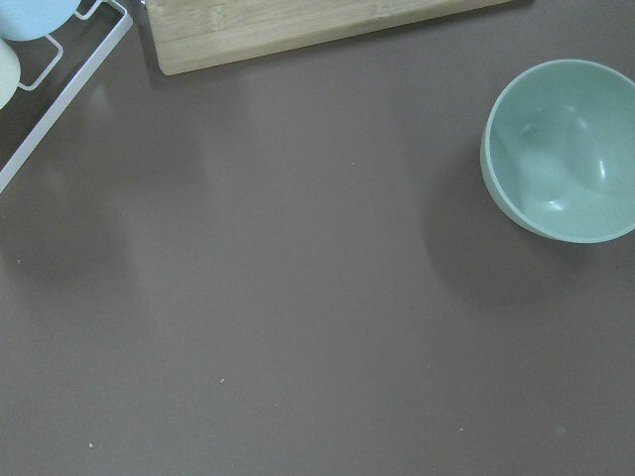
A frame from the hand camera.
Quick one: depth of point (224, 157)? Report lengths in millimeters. 371 mm.
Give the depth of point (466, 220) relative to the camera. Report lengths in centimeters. 37.3 cm.
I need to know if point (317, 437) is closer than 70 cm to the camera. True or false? True.
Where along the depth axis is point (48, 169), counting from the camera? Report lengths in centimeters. 36.5 cm.
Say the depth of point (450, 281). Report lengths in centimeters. 36.7 cm.
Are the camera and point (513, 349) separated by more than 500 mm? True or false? False.
